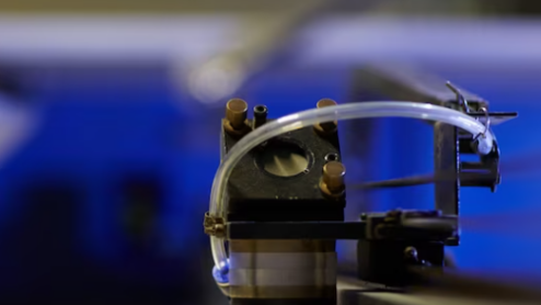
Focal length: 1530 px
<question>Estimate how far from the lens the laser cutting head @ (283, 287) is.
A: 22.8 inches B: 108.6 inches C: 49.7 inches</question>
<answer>A: 22.8 inches</answer>
